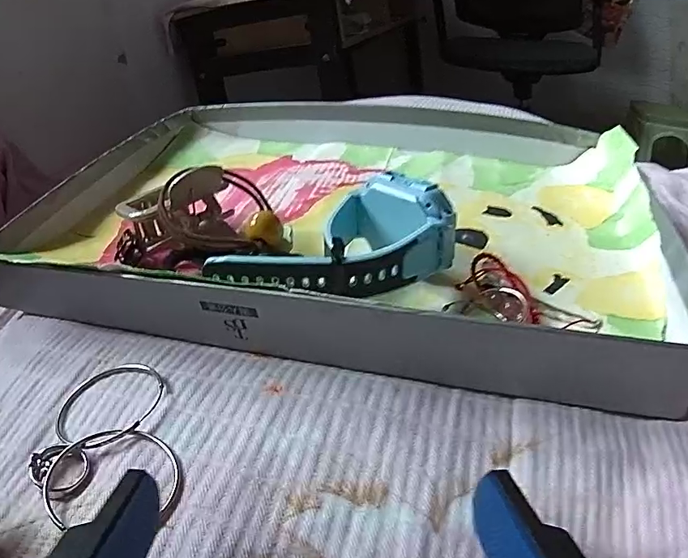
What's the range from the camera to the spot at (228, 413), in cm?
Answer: 16.3
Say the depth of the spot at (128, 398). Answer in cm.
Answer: 16.9
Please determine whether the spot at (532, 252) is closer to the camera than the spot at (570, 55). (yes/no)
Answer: Yes.
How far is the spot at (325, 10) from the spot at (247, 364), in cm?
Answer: 92.7
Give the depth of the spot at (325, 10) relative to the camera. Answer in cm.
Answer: 90.7
